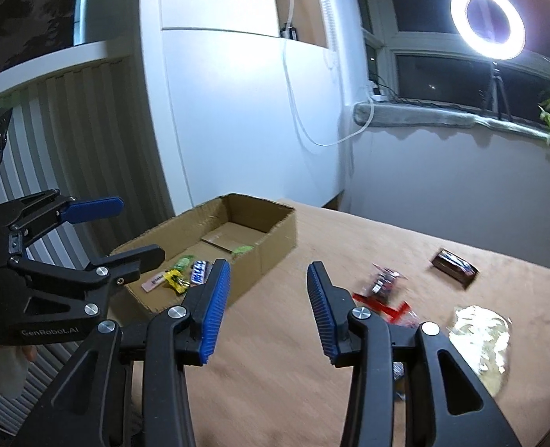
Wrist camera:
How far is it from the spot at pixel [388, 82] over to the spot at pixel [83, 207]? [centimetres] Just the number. 152.5
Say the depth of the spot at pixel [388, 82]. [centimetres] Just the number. 113.1
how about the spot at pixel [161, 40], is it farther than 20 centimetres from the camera yes
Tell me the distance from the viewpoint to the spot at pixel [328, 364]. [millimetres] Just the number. 198
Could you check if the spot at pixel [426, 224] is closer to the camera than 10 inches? no
